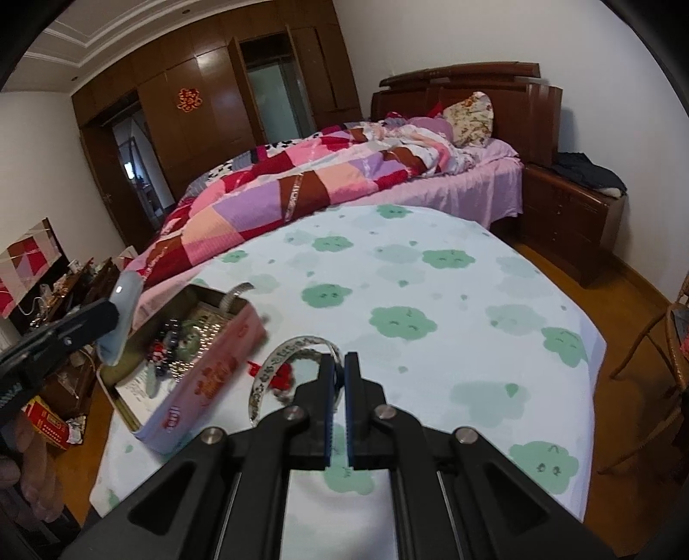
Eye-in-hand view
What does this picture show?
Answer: It shows a bedroom seen from behind a black gripper, with an open box of trinkets and silvery rings on a cloud-patterned cloth in front of a bed.
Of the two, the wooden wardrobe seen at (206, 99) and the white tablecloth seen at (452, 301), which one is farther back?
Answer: The wooden wardrobe.
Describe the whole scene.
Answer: A bedroom with white walls and a wooden floor has a bed with colorful patchwork bedding, a dark wooden headboard and a nightstand beside it. Large brown wooden wardrobes line the back, with a red decoration on one of them. In front, black gripper parts reach over a surface covered with a white cloth with green cloud shapes, where an open box of jewelry and silvery rings sit.
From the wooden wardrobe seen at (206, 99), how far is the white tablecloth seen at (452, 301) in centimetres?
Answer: 341.5 centimetres.
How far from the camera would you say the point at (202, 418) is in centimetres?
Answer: 22.6 centimetres.
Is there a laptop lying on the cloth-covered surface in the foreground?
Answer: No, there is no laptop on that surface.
